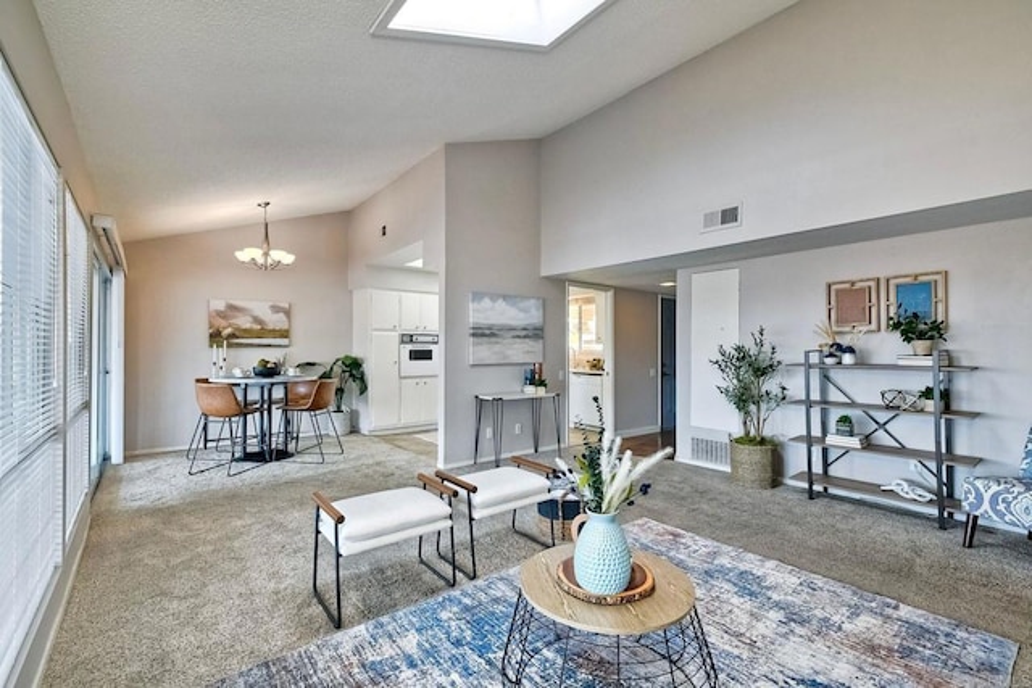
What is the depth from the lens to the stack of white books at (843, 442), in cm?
410.2
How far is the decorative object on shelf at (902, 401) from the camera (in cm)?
392.8
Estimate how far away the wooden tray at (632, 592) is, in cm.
171.3
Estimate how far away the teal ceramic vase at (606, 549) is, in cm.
168.3
